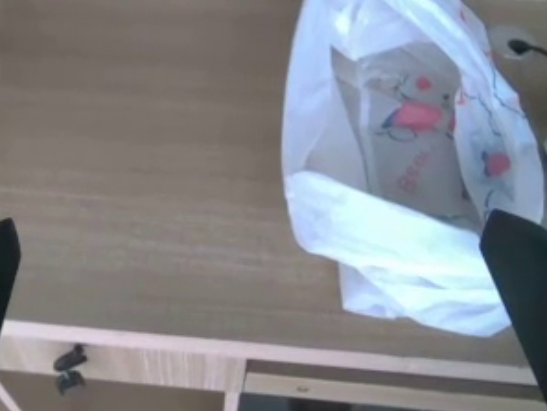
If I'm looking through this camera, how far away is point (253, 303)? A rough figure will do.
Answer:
~49 cm
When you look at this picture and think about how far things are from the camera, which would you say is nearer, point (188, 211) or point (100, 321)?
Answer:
point (100, 321)
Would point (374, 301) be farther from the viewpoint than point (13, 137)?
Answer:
no
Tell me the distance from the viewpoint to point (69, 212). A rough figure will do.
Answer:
~53 cm
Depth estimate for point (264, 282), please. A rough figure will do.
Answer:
~50 cm
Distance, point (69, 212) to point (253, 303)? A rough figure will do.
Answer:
~18 cm
